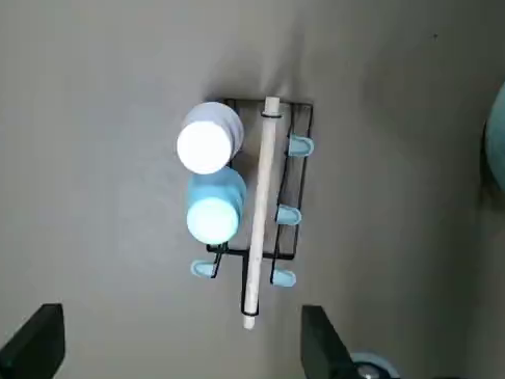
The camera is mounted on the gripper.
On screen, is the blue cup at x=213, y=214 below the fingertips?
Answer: no
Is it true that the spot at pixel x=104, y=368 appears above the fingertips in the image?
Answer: no
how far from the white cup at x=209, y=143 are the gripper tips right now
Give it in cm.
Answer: 27.1 cm
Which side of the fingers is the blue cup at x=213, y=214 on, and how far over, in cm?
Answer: 1.1 cm to the right
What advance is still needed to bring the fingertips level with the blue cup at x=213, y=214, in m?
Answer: 0.272 m
